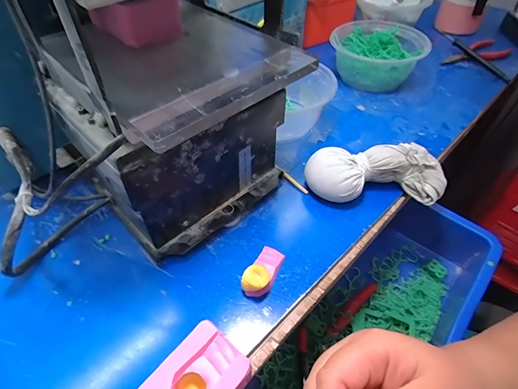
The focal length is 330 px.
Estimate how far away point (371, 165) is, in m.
0.312
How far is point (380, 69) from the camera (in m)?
0.449
